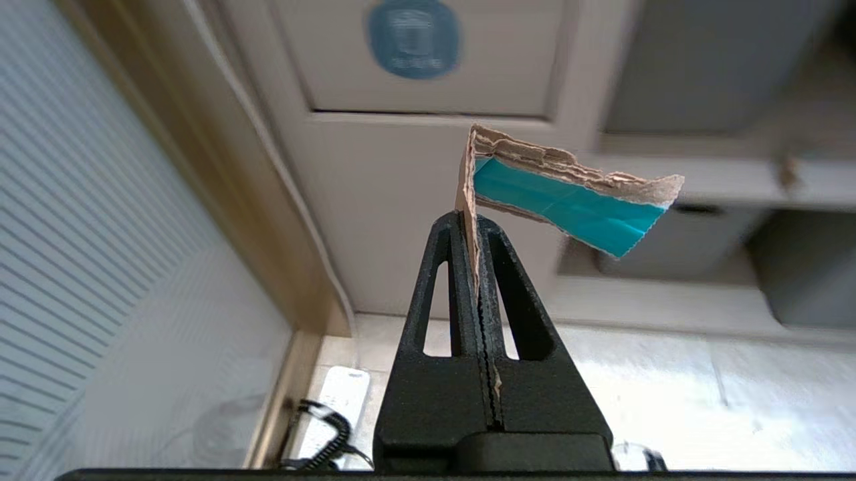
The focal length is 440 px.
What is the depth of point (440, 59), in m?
0.482
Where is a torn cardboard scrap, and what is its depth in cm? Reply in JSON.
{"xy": [527, 179], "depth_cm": 11.6}
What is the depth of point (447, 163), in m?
0.599
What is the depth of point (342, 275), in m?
0.886
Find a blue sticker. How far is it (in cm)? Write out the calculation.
Pixel: (411, 25)
Edge pixels: (369, 39), (459, 39)
Size in the image = 459 - 369 = 90 px
Physical size: about 9.6 cm
Depth = focal length * physical size / size in the image = 440 * 9.6 / 90 = 46.9 cm
